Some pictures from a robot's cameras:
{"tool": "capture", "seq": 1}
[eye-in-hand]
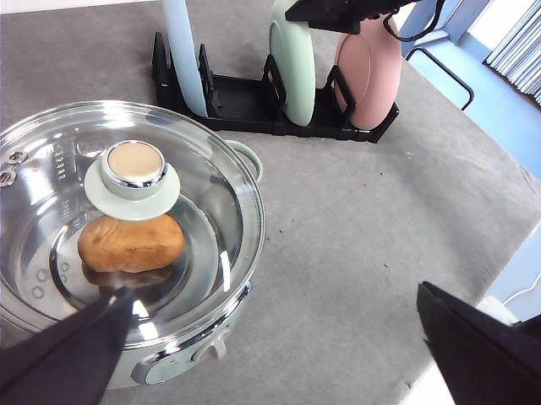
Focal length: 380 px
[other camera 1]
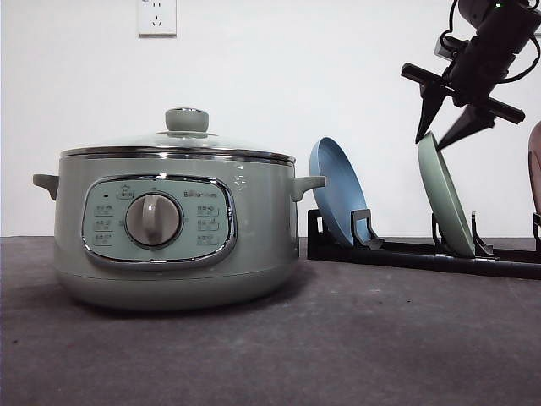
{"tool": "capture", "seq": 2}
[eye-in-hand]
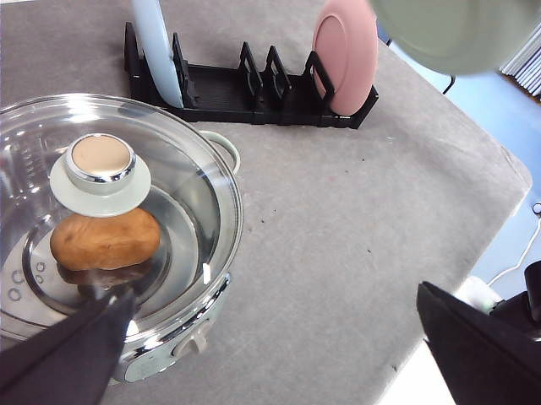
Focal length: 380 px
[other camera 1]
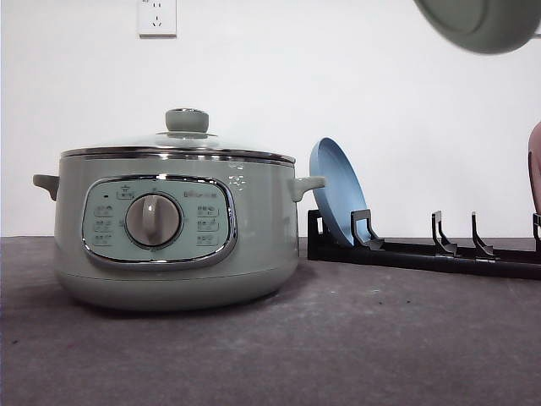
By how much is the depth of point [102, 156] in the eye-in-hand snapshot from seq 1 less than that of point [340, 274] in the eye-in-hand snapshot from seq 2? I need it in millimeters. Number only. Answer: 245
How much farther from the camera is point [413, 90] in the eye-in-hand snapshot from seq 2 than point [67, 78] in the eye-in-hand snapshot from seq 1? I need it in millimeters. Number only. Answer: 327
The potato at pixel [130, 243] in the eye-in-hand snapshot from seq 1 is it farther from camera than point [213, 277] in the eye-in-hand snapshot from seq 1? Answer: no
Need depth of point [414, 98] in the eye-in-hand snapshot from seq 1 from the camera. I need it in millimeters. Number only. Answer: 895
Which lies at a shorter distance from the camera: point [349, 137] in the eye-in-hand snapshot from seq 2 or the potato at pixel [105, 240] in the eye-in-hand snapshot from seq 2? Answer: potato at pixel [105, 240] in the eye-in-hand snapshot from seq 2
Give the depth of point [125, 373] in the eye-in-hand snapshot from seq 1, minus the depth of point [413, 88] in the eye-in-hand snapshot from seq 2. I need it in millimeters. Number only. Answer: -599
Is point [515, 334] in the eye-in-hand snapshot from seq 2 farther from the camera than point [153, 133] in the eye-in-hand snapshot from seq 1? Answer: no
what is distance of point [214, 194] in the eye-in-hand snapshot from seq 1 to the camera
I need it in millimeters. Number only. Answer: 434
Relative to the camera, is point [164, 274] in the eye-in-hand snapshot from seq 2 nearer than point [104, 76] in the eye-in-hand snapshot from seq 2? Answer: yes
